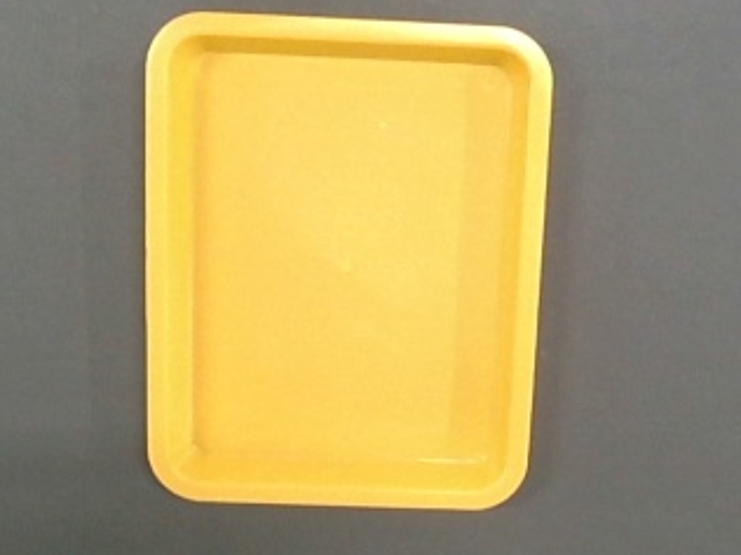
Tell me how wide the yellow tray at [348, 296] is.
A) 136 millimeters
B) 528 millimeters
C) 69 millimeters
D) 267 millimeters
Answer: D
